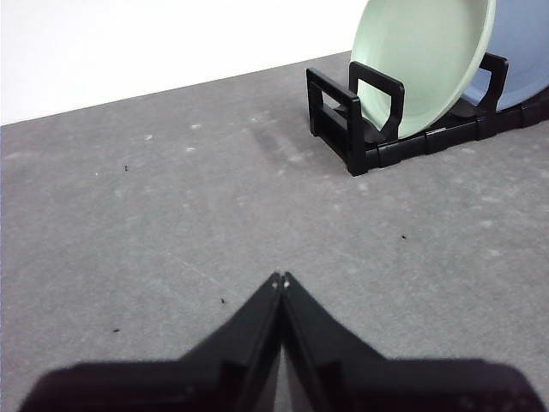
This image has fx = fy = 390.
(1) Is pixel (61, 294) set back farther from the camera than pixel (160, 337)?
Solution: Yes.
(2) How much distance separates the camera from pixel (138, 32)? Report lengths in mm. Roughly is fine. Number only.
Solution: 636
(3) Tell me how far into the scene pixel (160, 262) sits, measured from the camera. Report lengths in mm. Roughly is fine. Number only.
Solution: 316
